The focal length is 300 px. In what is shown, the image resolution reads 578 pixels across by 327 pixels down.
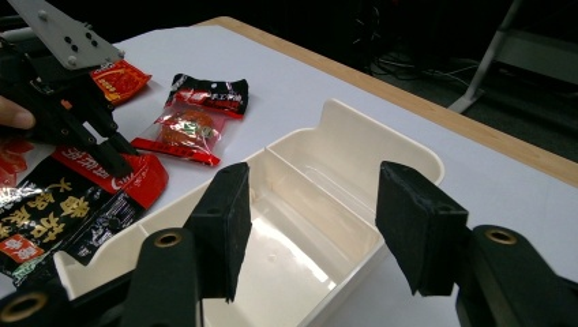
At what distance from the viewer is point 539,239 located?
0.272 meters

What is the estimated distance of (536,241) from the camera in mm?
270

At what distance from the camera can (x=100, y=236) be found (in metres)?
0.256

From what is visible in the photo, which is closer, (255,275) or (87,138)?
(255,275)

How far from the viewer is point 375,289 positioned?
0.783 ft

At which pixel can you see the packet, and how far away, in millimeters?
[75, 205], 278 millimeters

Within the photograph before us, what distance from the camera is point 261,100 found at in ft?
1.412

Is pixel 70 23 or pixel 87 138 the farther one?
pixel 87 138

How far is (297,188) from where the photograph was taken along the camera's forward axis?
0.264 metres

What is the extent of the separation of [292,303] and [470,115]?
63.75 inches

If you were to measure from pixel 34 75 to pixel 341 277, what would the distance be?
0.999 ft

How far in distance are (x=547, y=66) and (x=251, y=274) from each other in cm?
166.3

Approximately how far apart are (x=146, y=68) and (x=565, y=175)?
2.007 ft

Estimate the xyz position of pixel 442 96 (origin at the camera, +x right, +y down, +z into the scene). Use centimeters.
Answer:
(85.9, -38.2, 163.5)

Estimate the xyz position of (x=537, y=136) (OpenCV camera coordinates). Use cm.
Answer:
(117.9, -13.1, 138.3)

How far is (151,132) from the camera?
13.67 inches

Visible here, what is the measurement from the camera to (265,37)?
616 mm

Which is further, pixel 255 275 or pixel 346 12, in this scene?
pixel 346 12
